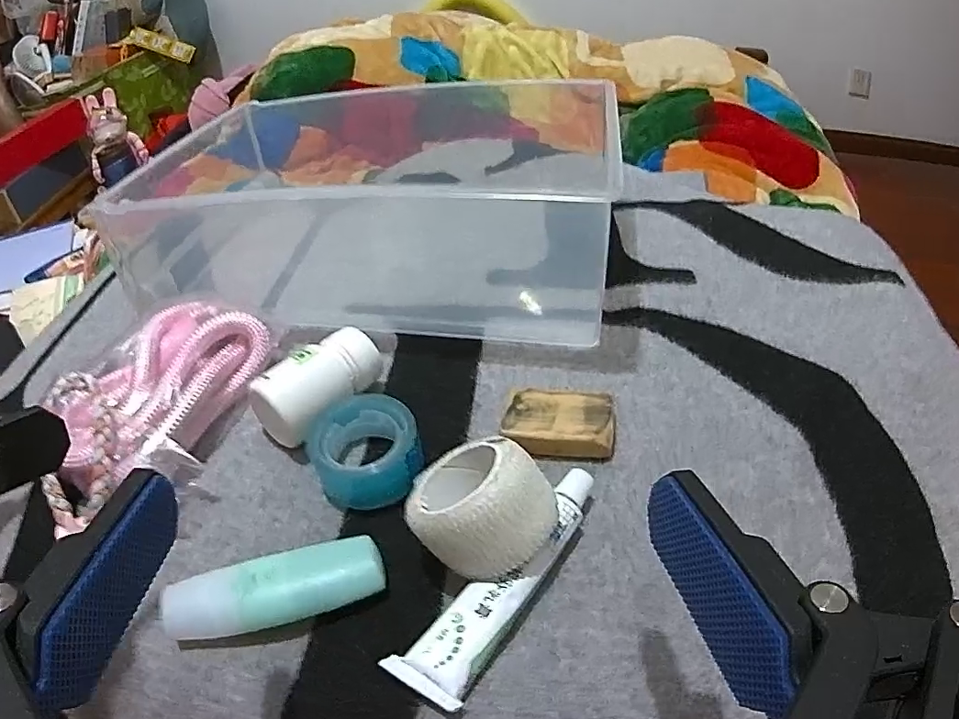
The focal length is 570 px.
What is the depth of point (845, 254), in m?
0.241
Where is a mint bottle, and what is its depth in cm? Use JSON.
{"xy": [274, 591], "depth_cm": 14.9}
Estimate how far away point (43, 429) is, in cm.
13.2
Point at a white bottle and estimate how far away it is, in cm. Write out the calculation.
Location: (316, 382)
Edges: (293, 349), (336, 405)
Span in pixels = √((336 − 293)² + (405 − 349)²) = 71 px
Physical span ≈ 2.7 cm
Depth = focal length × physical span / span in pixels = 570 × 2.7 / 71 = 21.7 cm
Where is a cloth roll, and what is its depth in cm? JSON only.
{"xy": [481, 506], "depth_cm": 13.9}
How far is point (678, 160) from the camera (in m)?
0.552
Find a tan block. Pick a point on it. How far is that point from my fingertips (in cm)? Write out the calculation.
Where the fingertips would meet: pixel (412, 476), depth ≈ 12.9 cm
Tan block: pixel (559, 424), depth ≈ 18.7 cm
Forward = object depth − fingertip depth = 18.7 − 12.9 = 5.8 cm
Right of the fingertips ≈ 5.1 cm
Down from the fingertips ≈ -0.1 cm
Straight-line distance = √(forward² + right² + down²) = √(5.8² + 5.1² + (-0.1)²) = 7.7 cm
